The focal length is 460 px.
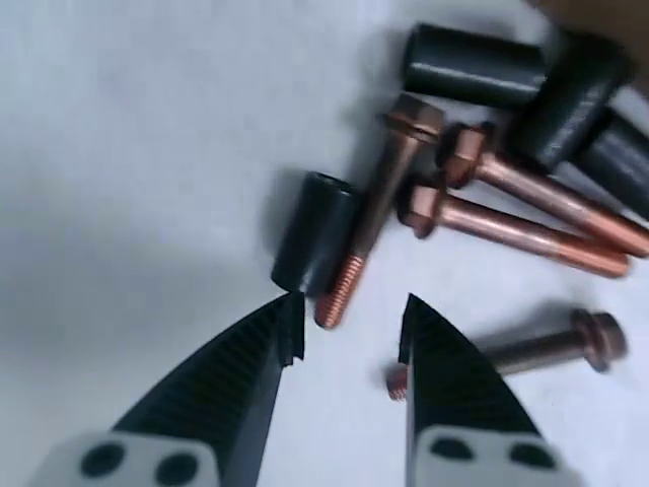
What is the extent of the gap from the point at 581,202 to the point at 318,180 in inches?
3.24

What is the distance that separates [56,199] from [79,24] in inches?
2.24

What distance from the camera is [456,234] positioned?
0.522 ft

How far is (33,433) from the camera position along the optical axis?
186mm

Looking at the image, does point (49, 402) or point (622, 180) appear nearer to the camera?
point (622, 180)

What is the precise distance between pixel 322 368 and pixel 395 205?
0.230ft

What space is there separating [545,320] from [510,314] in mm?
13

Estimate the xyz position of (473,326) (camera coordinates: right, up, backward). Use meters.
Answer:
(0.056, -0.032, -0.170)

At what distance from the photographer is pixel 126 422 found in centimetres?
8.2

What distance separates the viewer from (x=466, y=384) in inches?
3.76

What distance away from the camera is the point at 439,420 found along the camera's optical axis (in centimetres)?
8.5

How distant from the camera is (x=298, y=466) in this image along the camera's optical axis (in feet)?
0.618

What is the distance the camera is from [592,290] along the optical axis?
165 millimetres

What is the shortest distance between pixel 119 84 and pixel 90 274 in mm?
67

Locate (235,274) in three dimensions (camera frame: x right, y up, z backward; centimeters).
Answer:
(-3.1, -1.3, -16.5)

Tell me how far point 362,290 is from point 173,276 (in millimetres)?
68

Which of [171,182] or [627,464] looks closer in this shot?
[171,182]

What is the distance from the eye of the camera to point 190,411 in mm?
87

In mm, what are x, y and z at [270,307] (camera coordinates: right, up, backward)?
(-14, -19, -126)

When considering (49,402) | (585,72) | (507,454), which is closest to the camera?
(507,454)

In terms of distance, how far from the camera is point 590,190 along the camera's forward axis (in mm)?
152

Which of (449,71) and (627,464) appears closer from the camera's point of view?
(449,71)

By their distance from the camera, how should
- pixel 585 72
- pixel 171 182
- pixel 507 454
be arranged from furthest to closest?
pixel 171 182
pixel 585 72
pixel 507 454
